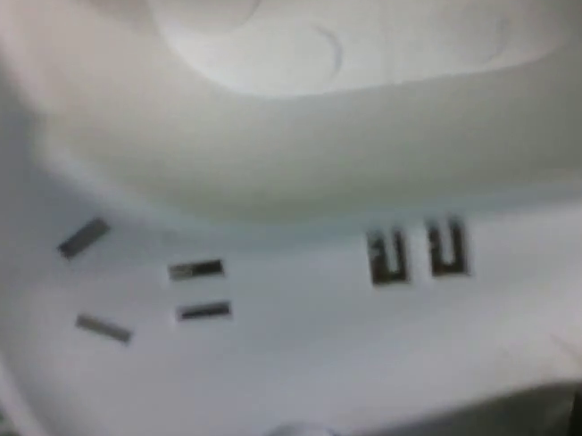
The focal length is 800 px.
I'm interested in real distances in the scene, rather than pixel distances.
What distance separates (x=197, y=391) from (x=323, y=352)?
0.019 meters

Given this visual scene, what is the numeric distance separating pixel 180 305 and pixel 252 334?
0.011 m

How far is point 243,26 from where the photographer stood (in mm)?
108

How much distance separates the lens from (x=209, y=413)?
0.386 ft

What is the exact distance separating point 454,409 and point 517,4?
59mm

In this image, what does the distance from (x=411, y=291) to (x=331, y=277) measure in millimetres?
12

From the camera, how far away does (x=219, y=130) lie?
100mm

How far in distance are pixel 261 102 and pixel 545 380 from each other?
0.059 metres

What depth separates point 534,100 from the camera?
0.104 metres

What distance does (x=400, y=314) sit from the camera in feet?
0.379

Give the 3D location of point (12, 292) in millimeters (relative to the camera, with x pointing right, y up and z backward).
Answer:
(-39, -10, -114)

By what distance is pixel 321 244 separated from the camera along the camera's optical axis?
112 mm

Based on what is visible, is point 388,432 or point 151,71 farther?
point 388,432

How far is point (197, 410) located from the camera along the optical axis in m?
0.118

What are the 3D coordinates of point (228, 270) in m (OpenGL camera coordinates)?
(-0.009, -0.007, -0.112)

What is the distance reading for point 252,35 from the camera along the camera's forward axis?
0.356ft

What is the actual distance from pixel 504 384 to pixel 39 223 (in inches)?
2.79

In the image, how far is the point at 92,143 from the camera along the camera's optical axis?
0.193 feet

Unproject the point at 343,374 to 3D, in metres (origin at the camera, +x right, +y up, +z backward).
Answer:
(0.008, -0.023, -0.117)
